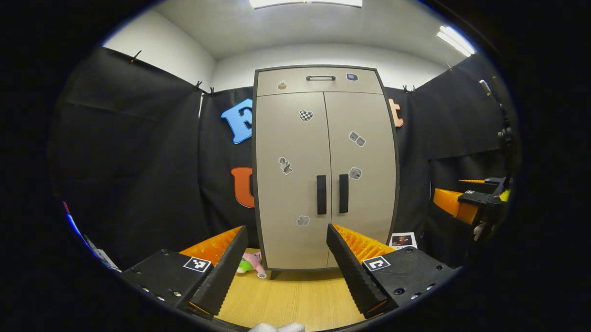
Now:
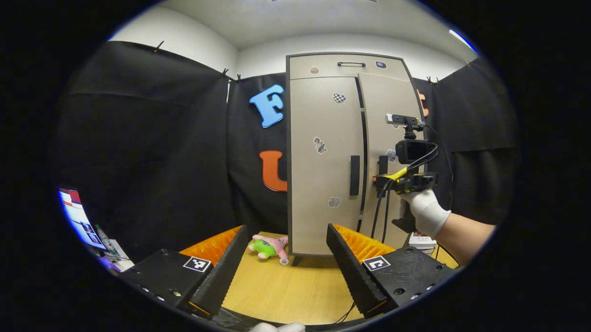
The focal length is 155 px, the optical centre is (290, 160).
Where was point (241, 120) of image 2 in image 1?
[212, 136]
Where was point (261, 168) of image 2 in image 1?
[233, 184]
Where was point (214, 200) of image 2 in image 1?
[188, 217]
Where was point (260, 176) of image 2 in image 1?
[233, 193]
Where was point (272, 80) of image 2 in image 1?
[245, 93]
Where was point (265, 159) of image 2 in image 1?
[236, 176]
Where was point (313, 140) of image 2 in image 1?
[278, 160]
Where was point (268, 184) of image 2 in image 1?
[240, 201]
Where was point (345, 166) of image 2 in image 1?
[311, 185]
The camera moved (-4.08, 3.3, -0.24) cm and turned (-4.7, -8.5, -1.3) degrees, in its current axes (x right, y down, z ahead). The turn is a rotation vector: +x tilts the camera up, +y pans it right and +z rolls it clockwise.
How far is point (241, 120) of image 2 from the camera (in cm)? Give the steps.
In image 1: (212, 136)
Lens distortion: too large to triangulate
Estimated depth ~ 107.4 cm
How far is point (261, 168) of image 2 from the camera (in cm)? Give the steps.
In image 1: (233, 184)
Lens distortion: small
Without the rotation = (233, 184) rotated by (4.7, 8.5, 1.3) degrees = (258, 169)
Shift in x = 258 - 261 = -3 px, too small to triangulate
Estimated depth ~ 108.5 cm
